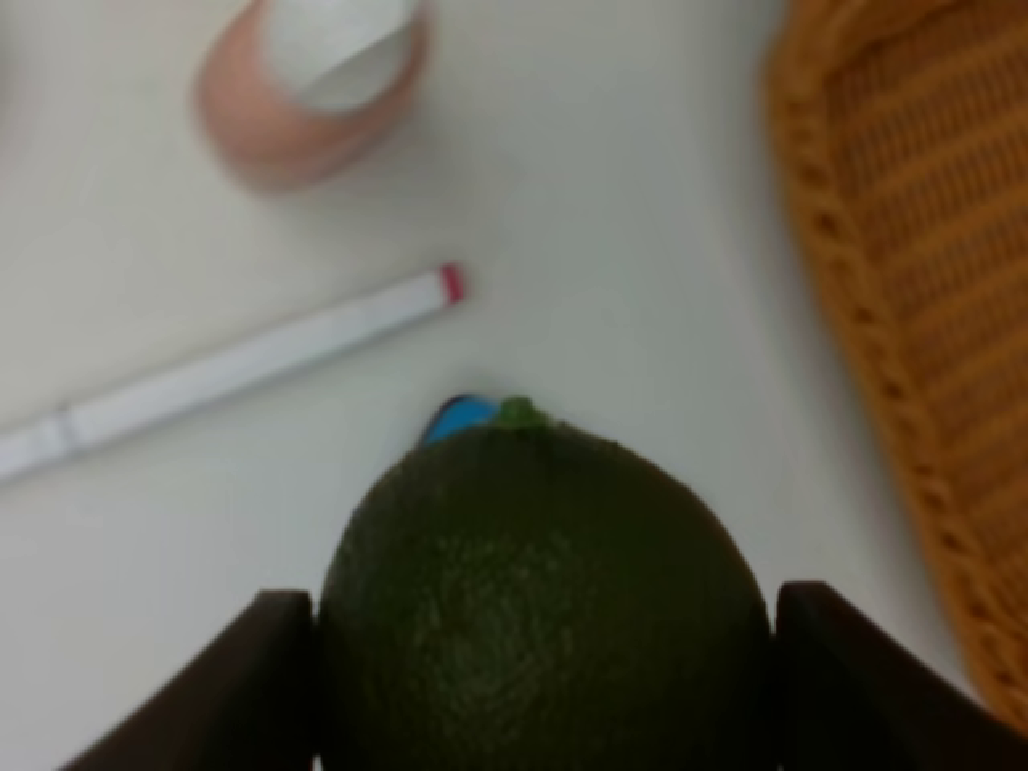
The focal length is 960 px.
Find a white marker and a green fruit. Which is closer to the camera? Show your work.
White marker: at (81, 426), depth ≈ 29.0 cm
Green fruit: at (540, 606), depth ≈ 9.8 cm
Depths: 9.8 < 29.0
Closer to the camera: green fruit
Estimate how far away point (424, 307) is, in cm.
31.0
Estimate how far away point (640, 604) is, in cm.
10.0
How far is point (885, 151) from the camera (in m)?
0.34
